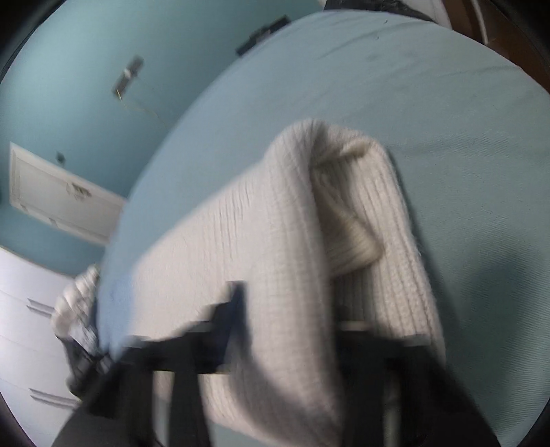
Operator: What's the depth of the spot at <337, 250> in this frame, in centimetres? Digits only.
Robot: 11.1
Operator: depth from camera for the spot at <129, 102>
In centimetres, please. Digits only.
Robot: 105.8
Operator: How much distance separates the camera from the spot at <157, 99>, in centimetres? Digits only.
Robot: 113.1
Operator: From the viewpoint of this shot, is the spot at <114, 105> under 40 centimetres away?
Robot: no
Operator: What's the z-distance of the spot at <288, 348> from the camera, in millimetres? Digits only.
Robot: 78
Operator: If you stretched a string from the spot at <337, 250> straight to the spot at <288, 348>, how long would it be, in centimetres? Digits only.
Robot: 5.8
